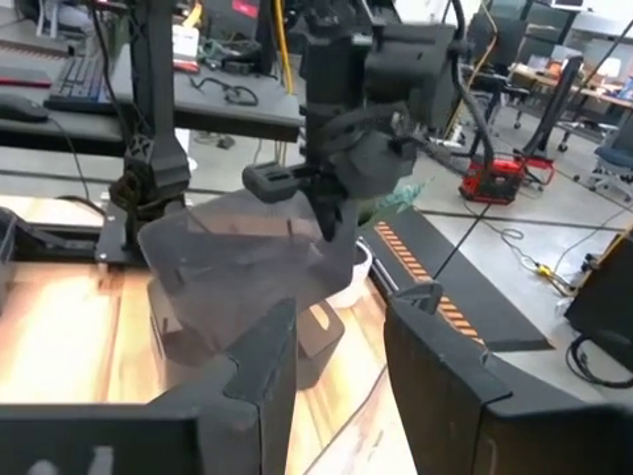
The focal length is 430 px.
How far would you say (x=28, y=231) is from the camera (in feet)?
1.818

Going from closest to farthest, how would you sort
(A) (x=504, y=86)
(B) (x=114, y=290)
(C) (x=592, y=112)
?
1. (B) (x=114, y=290)
2. (A) (x=504, y=86)
3. (C) (x=592, y=112)

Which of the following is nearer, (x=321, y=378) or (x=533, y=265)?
(x=321, y=378)

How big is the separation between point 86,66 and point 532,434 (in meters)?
1.377

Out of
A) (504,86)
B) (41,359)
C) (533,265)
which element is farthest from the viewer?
(504,86)

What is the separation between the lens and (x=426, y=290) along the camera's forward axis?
688 mm

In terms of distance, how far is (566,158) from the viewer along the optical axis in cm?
564.7

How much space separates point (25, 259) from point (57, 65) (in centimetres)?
86.8

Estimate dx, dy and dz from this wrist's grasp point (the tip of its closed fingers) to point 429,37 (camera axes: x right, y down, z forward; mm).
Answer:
(79, -174, 223)

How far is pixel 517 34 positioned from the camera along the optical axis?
4.238m

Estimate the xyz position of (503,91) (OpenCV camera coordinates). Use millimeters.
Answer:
(1957, -1530, 4502)

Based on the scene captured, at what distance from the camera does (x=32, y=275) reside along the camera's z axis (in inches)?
21.28

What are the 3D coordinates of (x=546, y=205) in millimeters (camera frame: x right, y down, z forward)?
(2295, -323, 4286)

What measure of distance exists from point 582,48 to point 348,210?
19.176 ft

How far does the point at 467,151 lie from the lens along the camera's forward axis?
4874 millimetres

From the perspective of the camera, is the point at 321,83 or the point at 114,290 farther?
the point at 114,290

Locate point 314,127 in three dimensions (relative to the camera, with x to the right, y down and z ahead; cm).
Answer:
(-0.2, -10.1, 39.0)

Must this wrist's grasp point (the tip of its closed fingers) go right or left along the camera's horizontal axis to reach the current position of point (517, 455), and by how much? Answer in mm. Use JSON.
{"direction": "right", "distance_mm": 17}

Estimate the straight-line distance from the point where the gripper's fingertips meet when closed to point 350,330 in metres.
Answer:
0.504

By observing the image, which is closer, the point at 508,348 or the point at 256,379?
the point at 256,379

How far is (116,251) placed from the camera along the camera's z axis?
59.2 centimetres

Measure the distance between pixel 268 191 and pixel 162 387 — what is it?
0.242 m

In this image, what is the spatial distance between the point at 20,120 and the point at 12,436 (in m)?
0.972

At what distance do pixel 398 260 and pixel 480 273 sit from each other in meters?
0.580

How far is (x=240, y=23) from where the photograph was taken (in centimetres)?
91.6

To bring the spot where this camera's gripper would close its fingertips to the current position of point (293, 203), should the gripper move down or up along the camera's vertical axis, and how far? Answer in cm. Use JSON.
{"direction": "up", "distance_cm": 5.1}

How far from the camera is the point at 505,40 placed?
4245 mm
